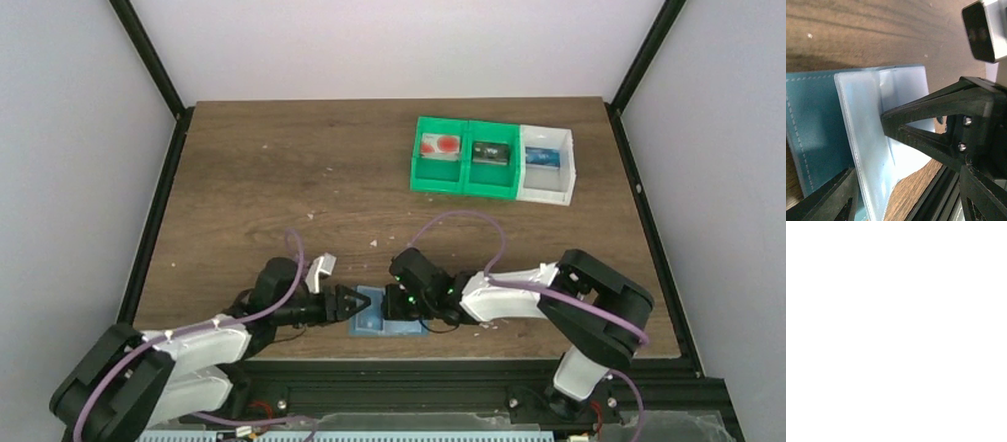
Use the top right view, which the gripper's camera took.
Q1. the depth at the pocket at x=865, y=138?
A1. 112 mm

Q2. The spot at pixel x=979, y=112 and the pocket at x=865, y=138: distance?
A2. 75 mm

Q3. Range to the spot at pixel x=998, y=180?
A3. 107 mm

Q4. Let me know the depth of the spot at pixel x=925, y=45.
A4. 228 mm

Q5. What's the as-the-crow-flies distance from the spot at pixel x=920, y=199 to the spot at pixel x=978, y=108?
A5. 141 mm

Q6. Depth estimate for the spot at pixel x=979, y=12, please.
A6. 111 mm

